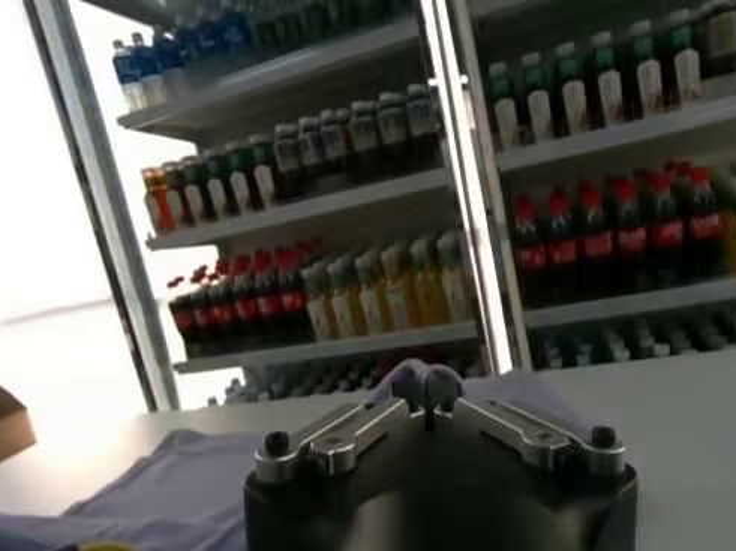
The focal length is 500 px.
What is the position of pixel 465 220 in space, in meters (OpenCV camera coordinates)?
(0.200, -0.111, 1.004)

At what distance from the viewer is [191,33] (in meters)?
1.340

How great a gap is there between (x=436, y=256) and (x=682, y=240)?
538 millimetres

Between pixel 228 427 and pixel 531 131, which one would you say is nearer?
pixel 228 427

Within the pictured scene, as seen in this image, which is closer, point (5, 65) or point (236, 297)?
point (236, 297)

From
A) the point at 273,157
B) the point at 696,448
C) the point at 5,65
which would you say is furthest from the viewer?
the point at 5,65

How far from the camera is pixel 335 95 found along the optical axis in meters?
1.481

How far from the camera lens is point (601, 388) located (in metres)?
0.508

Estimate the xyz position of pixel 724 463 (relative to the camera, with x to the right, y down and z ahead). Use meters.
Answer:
(0.268, 0.142, 0.347)

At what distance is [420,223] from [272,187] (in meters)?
0.446

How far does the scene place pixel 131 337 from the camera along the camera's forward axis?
1401 millimetres

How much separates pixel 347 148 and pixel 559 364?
0.733m

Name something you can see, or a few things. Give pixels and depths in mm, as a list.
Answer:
- shirt [183,464]: 592 mm

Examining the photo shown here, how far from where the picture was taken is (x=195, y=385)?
2.304 m

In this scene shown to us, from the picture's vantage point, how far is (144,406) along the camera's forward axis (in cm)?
246.9

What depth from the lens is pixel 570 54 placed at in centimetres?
103.1

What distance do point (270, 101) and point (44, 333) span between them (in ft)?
6.258

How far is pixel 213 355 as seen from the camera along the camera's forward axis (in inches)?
56.30
